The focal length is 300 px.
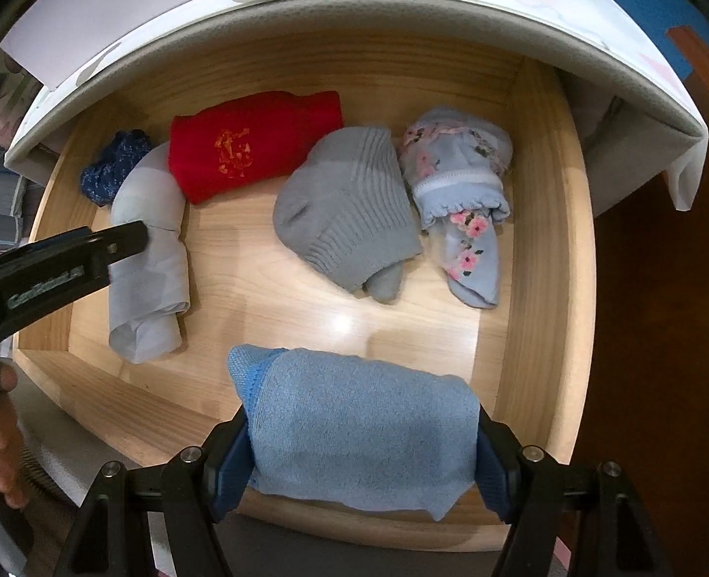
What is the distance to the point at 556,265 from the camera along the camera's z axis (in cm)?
11.5

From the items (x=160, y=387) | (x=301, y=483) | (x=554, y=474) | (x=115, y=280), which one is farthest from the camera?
(x=160, y=387)

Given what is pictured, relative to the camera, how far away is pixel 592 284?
96 mm

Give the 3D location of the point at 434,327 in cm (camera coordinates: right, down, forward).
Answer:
(4.7, 2.3, 17.1)

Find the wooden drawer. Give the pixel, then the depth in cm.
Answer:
(537, 255), 13.6 cm

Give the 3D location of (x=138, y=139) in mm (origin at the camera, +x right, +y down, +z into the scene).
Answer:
(-188, -135, 191)

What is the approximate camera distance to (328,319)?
0.179 metres

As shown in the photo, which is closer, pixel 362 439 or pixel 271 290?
pixel 362 439

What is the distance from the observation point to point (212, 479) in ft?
0.203

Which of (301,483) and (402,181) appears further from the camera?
(402,181)

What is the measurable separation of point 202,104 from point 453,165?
0.790 feet

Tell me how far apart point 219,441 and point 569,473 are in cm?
10.7

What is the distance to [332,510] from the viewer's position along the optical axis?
9.3 centimetres

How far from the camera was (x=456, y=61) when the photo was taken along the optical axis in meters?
0.160

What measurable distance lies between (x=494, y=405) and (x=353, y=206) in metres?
0.141

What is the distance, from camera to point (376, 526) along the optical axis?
3.50 inches

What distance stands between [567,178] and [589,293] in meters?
0.054

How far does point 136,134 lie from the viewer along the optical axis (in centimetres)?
19.1
